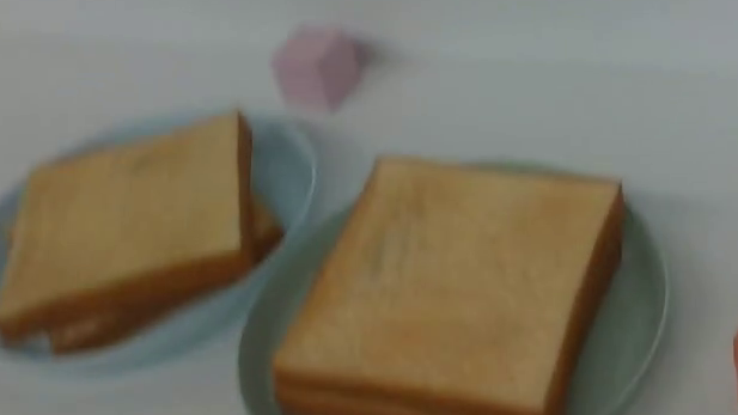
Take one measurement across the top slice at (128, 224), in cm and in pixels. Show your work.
Real span ≈ 11.8 cm
Endpoints: (9, 257), (248, 193)
Span in pixels = sqrt((248 - 9)^2 + (257 - 193)^2) = 247 px
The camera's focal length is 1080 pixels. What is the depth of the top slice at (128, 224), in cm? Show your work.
Distance from the camera = focal length * real span / span in pixels = 1080 * 11.8 / 247 = 51.6 cm
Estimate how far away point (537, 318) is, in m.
0.418
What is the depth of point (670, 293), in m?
0.474
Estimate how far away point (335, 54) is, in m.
0.644
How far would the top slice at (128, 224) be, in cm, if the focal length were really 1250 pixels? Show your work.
Distance from the camera = focal length * real span / span in pixels = 1250 * 11.8 / 247 = 59.7 cm
